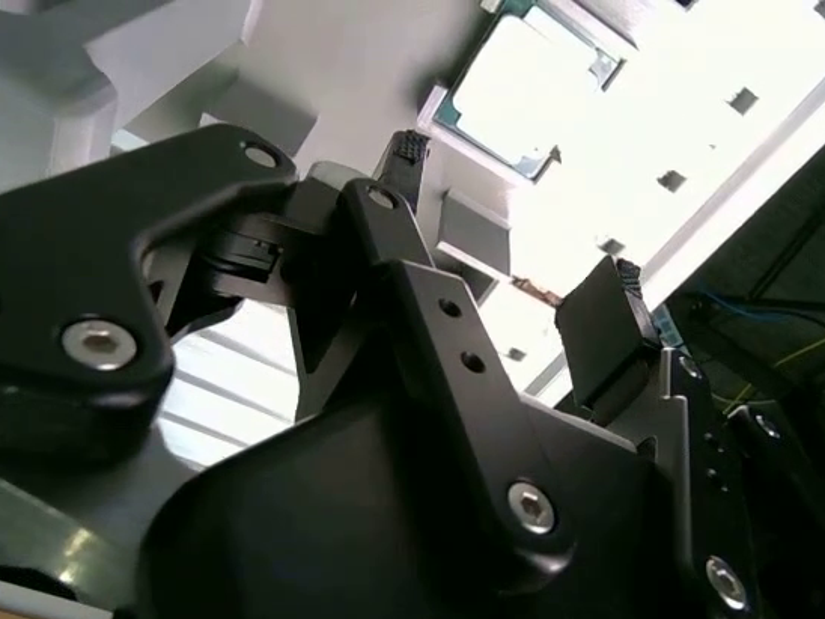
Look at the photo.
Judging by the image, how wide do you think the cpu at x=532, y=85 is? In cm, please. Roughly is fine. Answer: 4
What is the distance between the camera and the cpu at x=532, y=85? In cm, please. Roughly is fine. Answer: 22
